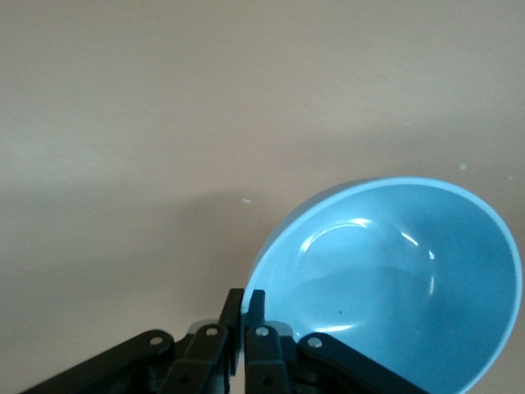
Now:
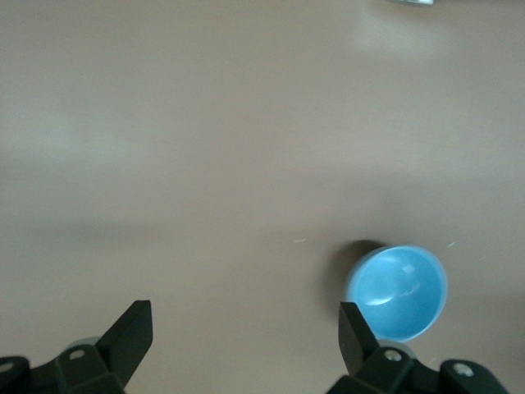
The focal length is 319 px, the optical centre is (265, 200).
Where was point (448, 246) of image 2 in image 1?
[457, 172]
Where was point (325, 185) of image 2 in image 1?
[261, 117]
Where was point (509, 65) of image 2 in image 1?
out of view
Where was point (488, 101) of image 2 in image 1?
out of view
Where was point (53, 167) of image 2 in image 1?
out of view
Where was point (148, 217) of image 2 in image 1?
[17, 210]
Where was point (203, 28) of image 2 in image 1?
out of view
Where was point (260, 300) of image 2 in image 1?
[206, 296]
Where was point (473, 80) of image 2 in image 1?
out of view
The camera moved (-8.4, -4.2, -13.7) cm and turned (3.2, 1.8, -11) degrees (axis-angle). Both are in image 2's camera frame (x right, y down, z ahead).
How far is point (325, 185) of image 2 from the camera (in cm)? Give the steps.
In image 1: (261, 117)
Lens distortion: small
Corrected for the turn = (261, 117) rotated by (-3.2, -1.8, 11) degrees = (265, 135)
Disparity in x = 265 - 325 = -60 px
Pixels from centre = 265 - 265 = 0 px
Depth = (focal length · move right - pixels from centre · move ahead) / disparity = (319 · (-8.4) - 0 · (-13.7)) / (-60) = (-2679.6 - 0) / (-60) = -2679.6 / (-60) = 44.7 cm
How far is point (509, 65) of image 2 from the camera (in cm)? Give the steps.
In image 1: out of view, so can't triangulate
Depth by eye ≈ 45.2 cm
